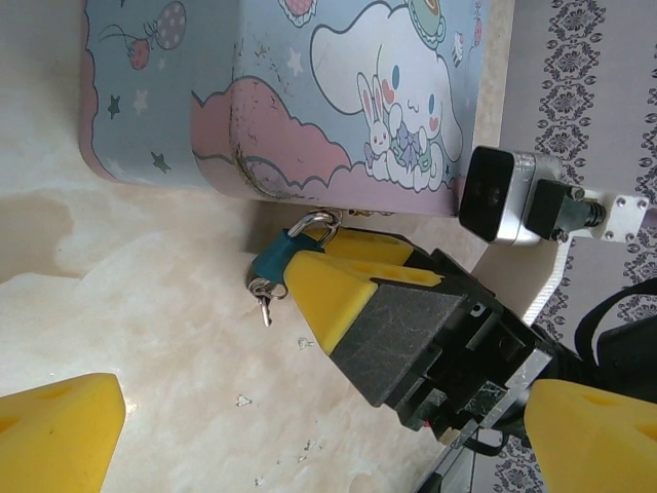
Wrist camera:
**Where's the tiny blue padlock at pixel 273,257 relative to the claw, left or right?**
left

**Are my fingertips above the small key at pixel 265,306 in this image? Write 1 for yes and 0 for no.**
0

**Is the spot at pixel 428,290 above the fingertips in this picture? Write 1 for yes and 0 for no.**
1

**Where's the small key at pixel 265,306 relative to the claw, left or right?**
left

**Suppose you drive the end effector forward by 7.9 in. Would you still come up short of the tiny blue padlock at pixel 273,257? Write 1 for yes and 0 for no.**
0

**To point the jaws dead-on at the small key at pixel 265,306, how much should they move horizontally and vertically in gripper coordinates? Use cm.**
left: 3.0 cm and down: 4.3 cm

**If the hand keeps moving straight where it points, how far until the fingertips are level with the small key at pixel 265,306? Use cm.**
10.2 cm

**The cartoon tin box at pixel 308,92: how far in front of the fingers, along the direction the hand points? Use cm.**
4.1 cm

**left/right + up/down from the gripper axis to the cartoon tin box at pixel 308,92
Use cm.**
left: 0.5 cm and up: 6.3 cm

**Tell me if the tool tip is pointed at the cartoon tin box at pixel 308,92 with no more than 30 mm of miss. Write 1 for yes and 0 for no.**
0

